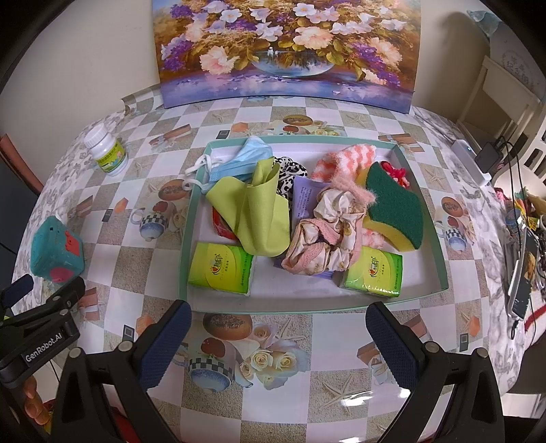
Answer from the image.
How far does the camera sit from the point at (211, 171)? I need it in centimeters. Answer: 24.7 centimeters
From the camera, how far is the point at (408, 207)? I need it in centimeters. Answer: 20.5 centimeters
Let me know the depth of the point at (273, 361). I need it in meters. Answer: 0.185 meters
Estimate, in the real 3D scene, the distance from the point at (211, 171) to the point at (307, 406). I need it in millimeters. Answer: 292 millimeters
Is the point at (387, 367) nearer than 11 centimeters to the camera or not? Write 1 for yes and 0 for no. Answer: 0
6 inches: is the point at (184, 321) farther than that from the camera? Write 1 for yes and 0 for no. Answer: 0
